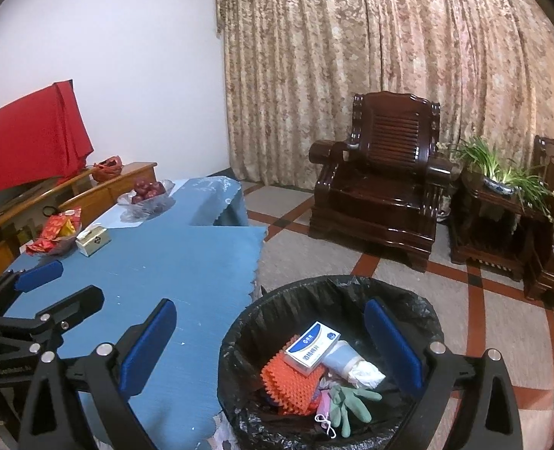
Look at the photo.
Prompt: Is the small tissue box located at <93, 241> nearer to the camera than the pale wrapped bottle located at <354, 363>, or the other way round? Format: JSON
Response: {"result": "pale wrapped bottle"}

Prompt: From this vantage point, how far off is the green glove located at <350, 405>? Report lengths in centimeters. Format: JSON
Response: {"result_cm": 28.8}

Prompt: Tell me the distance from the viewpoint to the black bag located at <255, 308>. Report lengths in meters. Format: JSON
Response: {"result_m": 0.387}

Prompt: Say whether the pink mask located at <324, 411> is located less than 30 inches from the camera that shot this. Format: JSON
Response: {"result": true}

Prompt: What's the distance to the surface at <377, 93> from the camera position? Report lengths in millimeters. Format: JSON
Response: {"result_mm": 1532}

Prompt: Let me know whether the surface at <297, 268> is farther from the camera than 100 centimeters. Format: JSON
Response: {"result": true}

